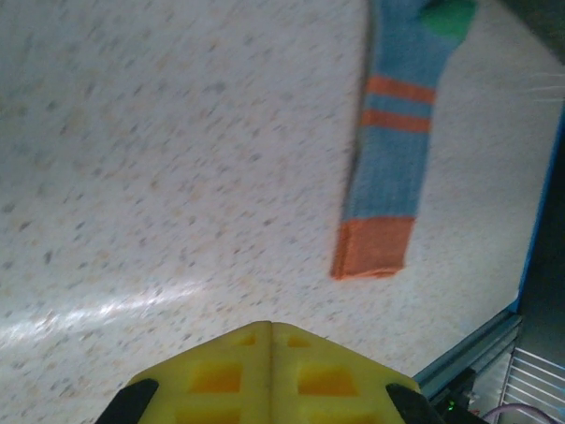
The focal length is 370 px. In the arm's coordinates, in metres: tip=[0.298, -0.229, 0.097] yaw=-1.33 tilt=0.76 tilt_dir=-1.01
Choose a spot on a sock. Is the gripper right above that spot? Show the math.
Sock: pixel (422, 26)
Where the gripper would land: (139, 254)
Error right in the picture ≈ 0.187 m
Error up in the picture ≈ 0.111 m
Picture right, in the arm's axes = (cos(yaw), sin(yaw)) = (cos(-1.33), sin(-1.33)) = (0.238, -0.971)
Picture up, in the arm's axes = (-sin(yaw), cos(yaw)) = (0.971, 0.238)
Move = error right × picture right + error up × picture up = 0.187 × (0.238, -0.971) + 0.111 × (0.971, 0.238) = (0.152, -0.155) m
New position = tip + move = (0.298, -0.229) + (0.152, -0.155) = (0.450, -0.384) m
Length of the move = √(0.152² + (-0.155)²) = 0.217 m
Lined up (within 0.02 m)? 0.217 ≥ 0.02, so no
